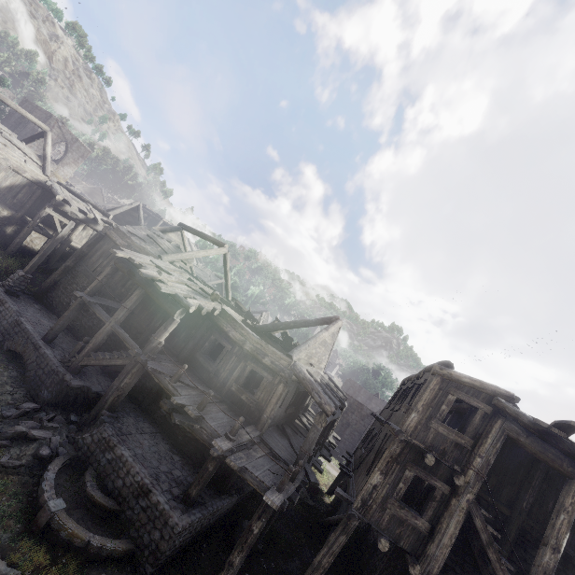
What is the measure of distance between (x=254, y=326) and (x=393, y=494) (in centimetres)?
1083

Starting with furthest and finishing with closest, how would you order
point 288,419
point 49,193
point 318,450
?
point 49,193
point 288,419
point 318,450

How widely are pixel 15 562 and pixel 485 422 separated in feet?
43.7

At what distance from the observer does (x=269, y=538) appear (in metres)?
11.4

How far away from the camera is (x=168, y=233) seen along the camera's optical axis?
2189cm

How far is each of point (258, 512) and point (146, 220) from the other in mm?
48039

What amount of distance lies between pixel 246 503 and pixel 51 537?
7042 millimetres

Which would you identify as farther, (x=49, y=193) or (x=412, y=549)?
(x=49, y=193)

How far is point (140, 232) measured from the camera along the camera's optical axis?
61.3 ft

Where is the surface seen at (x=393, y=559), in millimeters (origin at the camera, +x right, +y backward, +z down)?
(3666, -10279, 9446)

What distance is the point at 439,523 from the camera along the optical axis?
348 inches

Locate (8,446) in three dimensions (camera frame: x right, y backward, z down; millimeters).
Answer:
(-8656, -9230, 4956)

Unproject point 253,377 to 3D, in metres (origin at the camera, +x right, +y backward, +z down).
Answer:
(-1.76, -15.28, 4.64)

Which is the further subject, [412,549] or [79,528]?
[412,549]

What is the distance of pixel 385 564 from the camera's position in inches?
409

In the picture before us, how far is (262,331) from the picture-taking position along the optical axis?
16.0 m

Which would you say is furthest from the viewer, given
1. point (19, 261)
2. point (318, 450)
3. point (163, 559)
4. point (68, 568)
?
point (19, 261)

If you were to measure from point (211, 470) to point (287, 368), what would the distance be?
4552 mm

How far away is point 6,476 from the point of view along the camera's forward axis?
28.3ft

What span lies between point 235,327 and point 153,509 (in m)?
7.04

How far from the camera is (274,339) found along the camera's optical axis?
17.5 m

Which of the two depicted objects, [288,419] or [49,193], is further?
[49,193]

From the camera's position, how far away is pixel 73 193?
2447 centimetres
